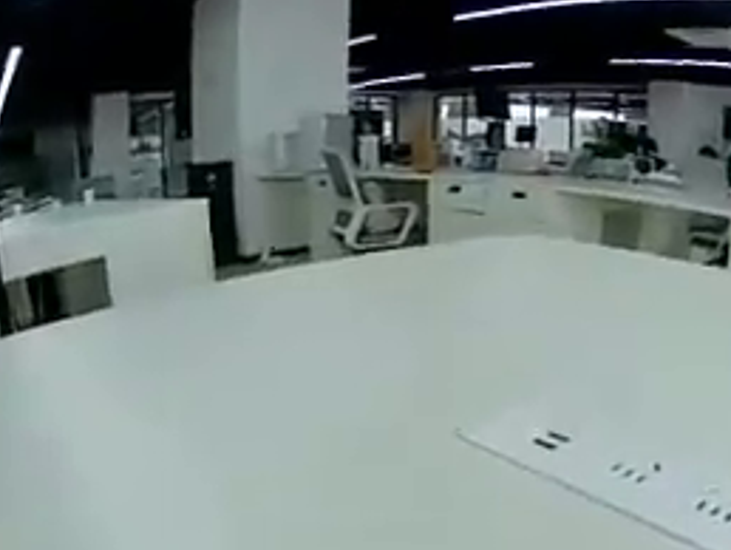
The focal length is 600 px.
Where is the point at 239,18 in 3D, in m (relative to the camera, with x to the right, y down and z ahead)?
(-1.060, -2.133, 4.522)

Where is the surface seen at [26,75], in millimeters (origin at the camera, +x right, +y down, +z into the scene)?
(-3225, -2097, 4867)

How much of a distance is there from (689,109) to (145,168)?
4.711m

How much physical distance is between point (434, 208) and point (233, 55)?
8.553ft

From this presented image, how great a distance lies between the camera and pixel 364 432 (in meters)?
0.281

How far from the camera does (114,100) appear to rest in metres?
5.238

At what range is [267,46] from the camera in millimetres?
4675

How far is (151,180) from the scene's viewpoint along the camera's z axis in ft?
17.404

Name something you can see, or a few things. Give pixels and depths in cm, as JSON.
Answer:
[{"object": "white bench", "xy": [400, 432], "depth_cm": 27.8}]

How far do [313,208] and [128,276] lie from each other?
219.6 cm

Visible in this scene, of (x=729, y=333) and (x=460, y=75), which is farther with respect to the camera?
(x=460, y=75)

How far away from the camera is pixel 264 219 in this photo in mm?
4792

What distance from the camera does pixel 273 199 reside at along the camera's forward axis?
478.4 cm

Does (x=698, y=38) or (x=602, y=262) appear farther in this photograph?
(x=698, y=38)

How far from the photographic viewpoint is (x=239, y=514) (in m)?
0.217

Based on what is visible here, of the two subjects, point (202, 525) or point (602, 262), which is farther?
point (602, 262)

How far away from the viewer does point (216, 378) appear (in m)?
0.370

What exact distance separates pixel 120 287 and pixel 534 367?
1804 mm
